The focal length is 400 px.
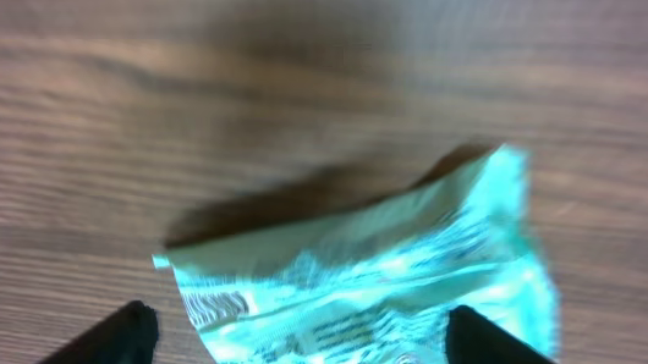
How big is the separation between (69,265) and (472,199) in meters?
0.156

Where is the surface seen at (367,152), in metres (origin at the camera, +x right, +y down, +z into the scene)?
(0.015, -0.010, 0.136)

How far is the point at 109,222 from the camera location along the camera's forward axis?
149mm

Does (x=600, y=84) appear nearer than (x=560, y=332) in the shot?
Yes

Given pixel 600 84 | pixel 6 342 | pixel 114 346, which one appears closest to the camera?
pixel 114 346

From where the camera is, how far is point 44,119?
0.138 m

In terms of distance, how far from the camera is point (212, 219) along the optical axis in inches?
5.76

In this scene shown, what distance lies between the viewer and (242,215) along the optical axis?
0.476 feet

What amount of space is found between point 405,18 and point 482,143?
0.156 feet

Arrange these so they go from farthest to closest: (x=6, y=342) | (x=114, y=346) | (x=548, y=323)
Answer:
(x=6, y=342) → (x=548, y=323) → (x=114, y=346)

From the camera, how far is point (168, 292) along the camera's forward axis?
15.7 cm

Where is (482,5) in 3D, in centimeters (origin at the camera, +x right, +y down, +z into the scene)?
(4.7, -5.3, 12.0)

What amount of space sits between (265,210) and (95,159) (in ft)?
0.214

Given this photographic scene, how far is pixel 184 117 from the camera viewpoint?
0.135 m

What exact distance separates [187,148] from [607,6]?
139mm

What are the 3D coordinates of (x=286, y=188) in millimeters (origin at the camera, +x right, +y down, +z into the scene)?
(-13, 2, 141)

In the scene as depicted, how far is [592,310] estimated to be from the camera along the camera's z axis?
0.149 m

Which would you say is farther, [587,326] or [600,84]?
[587,326]

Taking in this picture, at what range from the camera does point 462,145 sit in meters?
0.133

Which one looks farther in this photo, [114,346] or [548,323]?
[548,323]

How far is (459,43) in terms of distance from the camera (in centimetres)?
12.3

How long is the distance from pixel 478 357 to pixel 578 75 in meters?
0.095
